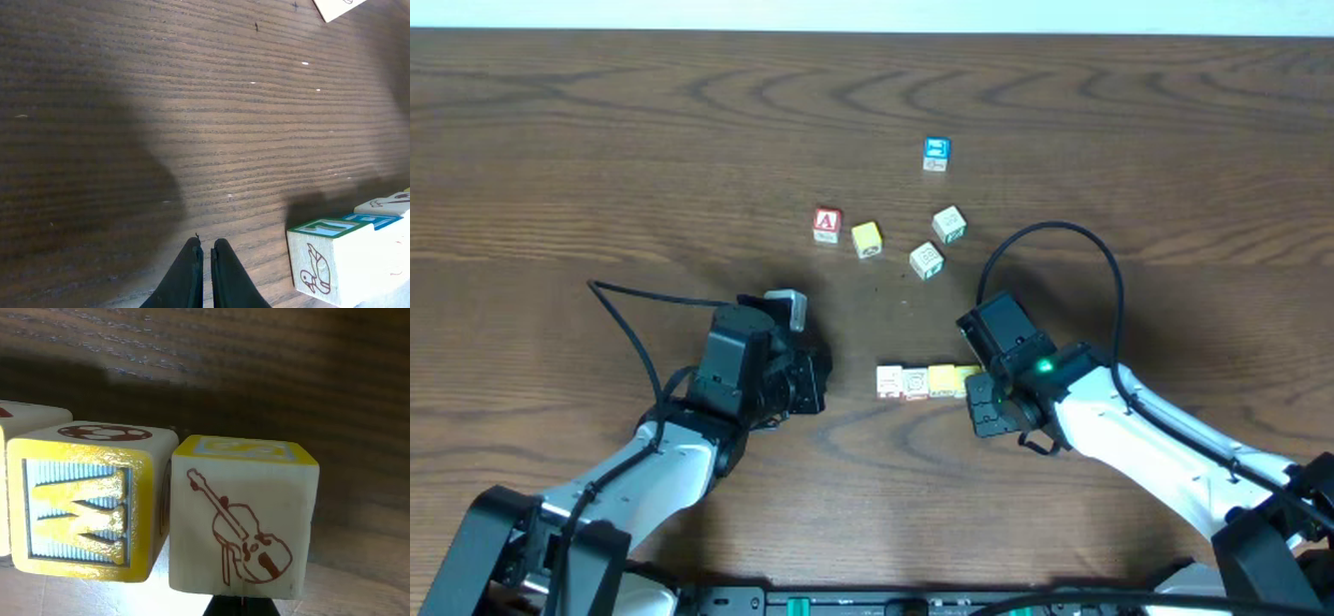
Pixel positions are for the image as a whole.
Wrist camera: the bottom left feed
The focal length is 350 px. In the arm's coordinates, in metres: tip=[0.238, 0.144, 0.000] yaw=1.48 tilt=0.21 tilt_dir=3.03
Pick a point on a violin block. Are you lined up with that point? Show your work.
Violin block: at (244, 517)
Spot straight below the gripper: (234, 579)
Gap right in the image ≈ 0.001 m
Gap up in the image ≈ 0.030 m
Image right, in the arm's axes = (cos(yaw), sin(yaw)) = (cos(1.48), sin(1.48)) = (0.091, 0.996)
Image up, in the arm's axes = (-sin(yaw), cos(yaw)) = (-0.996, 0.091)
Move = gap right * image right + gap up * image up = 0.001 * (0.091, 0.996) + 0.030 * (-0.996, 0.091) = (-0.030, 0.004) m
Target = tip + move = (0.238, 0.144) + (-0.030, 0.004) = (0.208, 0.148) m
Length of the move = sqrt((-0.030)^2 + 0.004^2) = 0.030 m
Lined up (within 0.02 m)? 0.030 >= 0.02, so no
